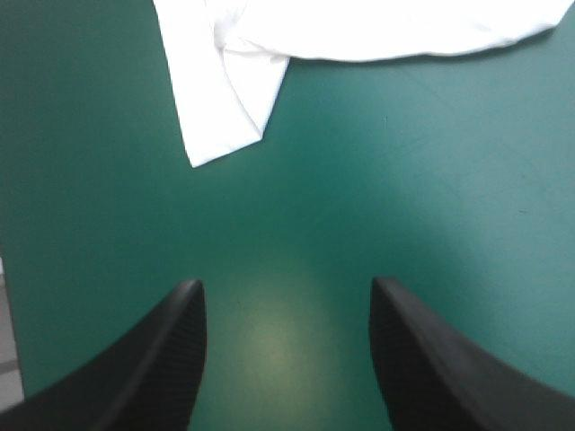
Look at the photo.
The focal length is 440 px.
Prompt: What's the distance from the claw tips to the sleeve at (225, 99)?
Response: 27.9cm

